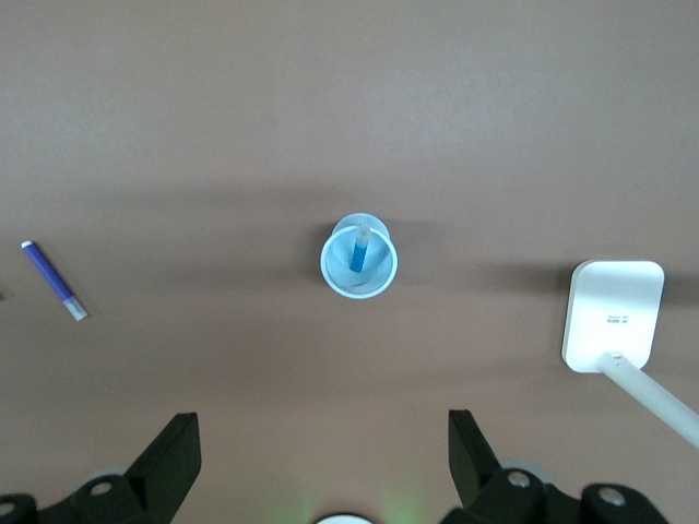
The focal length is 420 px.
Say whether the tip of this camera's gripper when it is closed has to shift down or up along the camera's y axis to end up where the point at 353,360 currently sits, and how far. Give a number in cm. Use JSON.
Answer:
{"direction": "down", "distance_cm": 8.7}

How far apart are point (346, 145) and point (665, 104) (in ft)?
1.319

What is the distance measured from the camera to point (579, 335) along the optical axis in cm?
59.7

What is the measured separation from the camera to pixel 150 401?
26.49 inches

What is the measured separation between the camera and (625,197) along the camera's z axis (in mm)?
556

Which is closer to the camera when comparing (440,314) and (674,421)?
(674,421)

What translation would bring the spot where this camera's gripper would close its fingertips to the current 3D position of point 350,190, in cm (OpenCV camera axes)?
(0.8, -15.8, 40.5)

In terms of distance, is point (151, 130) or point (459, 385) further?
point (459, 385)

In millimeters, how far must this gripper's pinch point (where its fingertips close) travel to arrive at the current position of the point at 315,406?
528

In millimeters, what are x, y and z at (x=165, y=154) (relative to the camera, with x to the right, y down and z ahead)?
(-251, -147, 565)

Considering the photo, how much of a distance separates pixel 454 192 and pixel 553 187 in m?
0.130

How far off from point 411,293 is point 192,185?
13.32 inches

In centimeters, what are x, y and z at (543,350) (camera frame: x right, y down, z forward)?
(28.3, 12.9, 62.3)

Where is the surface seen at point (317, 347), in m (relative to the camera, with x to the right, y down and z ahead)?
(-0.052, 0.126, 0.635)

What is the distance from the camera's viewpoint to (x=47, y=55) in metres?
0.535

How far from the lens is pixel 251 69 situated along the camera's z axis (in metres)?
0.531

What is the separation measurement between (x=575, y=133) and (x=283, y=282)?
0.436 meters

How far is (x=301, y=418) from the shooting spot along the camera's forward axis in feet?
2.199

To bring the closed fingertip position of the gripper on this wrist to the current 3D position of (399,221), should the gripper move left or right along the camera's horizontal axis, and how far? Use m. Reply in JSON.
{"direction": "right", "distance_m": 0.075}

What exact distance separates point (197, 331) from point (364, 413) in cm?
28.7

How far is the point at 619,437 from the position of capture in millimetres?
658

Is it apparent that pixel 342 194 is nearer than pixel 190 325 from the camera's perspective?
Yes

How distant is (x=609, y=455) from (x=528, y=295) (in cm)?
31.5

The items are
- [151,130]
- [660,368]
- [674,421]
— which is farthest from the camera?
[660,368]

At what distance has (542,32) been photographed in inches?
19.91

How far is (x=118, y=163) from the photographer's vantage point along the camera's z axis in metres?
0.571

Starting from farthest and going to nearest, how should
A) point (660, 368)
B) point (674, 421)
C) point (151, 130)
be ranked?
point (660, 368) → point (151, 130) → point (674, 421)
